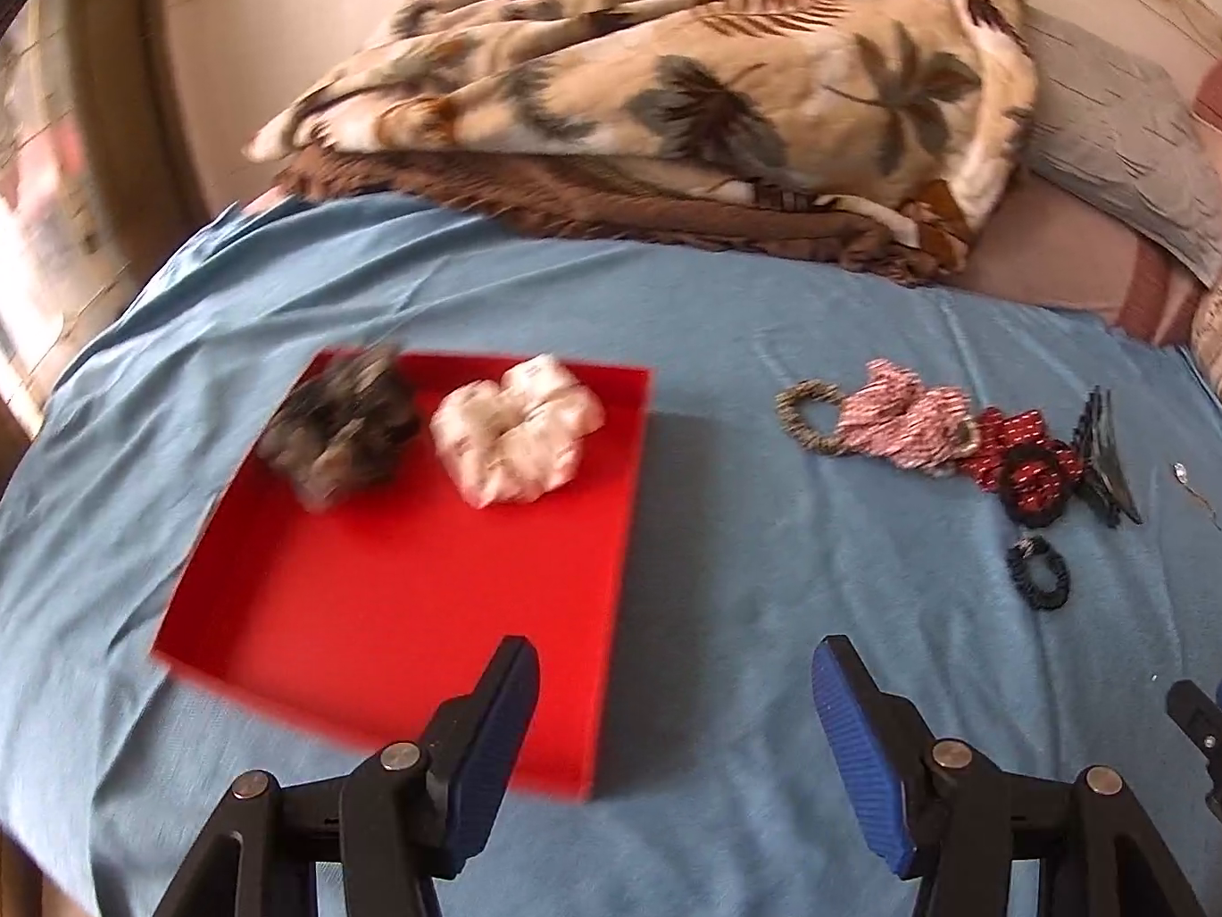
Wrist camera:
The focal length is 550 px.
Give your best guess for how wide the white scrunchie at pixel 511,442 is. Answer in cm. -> 9.1 cm
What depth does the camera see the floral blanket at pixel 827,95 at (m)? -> 0.363 m
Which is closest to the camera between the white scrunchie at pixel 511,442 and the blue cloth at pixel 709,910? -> the blue cloth
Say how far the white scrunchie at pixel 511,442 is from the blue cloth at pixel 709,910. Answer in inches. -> 9.6 in
